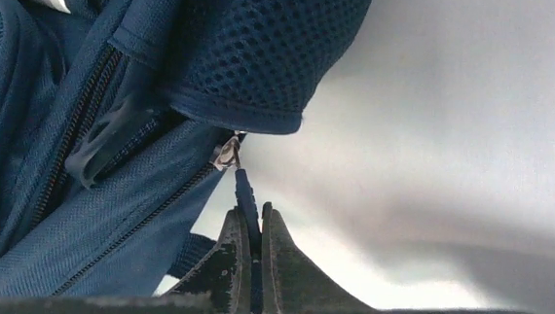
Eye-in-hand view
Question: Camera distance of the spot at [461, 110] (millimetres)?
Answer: Roughly 160 millimetres

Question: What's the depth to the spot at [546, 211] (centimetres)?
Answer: Roughly 14.6 centimetres

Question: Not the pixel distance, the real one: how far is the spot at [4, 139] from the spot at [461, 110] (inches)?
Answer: Roughly 6.5 inches

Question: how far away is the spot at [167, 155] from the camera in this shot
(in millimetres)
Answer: Roughly 134 millimetres

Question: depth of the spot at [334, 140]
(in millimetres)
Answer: Roughly 192 millimetres

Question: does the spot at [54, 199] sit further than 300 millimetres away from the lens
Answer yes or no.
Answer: No

